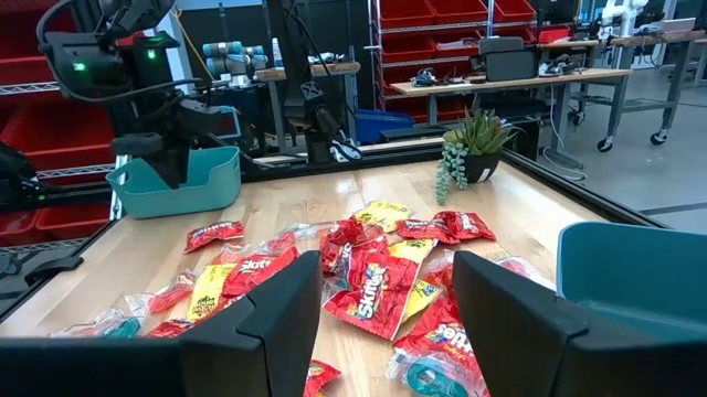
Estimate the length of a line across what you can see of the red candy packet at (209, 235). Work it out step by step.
True size ≈ 7.7 cm
Edges: (186, 242), (242, 226)
Size in the image = sqrt((242 - 186)^2 + (242 - 226)^2) = 58 px
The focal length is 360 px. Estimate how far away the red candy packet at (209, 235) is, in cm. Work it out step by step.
Depth = focal length * true size / size in the image = 360 * 7.7 / 58 = 47.8 cm
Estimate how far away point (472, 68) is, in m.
2.874
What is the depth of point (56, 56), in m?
0.402
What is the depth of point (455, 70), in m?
2.893
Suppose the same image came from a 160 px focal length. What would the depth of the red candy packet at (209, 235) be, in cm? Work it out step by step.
Depth = focal length * true size / size in the image = 160 * 7.7 / 58 = 21.2 cm
